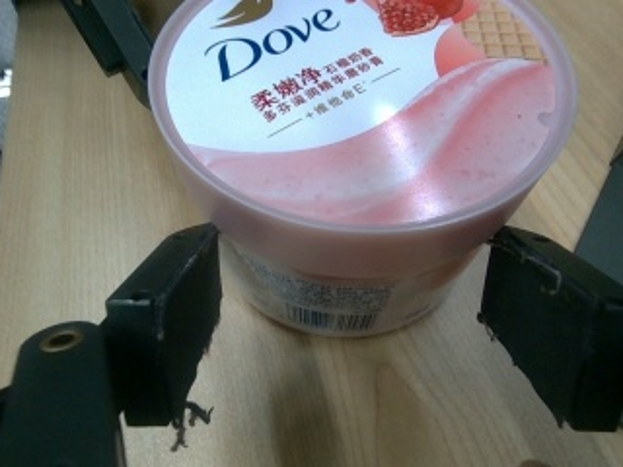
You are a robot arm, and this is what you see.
Input: Can you estimate how far the tub at pixel x=357, y=125 is from the spot at pixel x=244, y=185?
A) 23 millimeters
B) 50 millimeters
Output: A) 23 millimeters
Input: From the camera, how far is the spot at pixel x=261, y=43?
A) 394 millimeters
B) 236 millimeters
C) 85 millimeters
D) 141 millimeters
Output: C) 85 millimeters
Input: Which one is closer up, the spot at pixel x=74, y=269 or the spot at pixel x=273, y=143?
A) the spot at pixel x=74, y=269
B) the spot at pixel x=273, y=143
Output: B) the spot at pixel x=273, y=143
Input: Can you measure the spot at pixel x=442, y=304 to the spot at pixel x=273, y=143?
A) 97 millimeters
B) 46 millimeters
C) 22 millimeters
Output: A) 97 millimeters
Input: Estimate how far from the lens the tub at pixel x=357, y=125 is.
A) 35 millimeters
B) 16 millimeters
C) 164 millimeters
D) 76 millimeters
Output: D) 76 millimeters
Input: Depth of the spot at pixel x=590, y=374 from the viewer?
A) 68 millimeters
B) 16 millimeters
C) 7 millimeters
D) 32 millimeters
Output: A) 68 millimeters
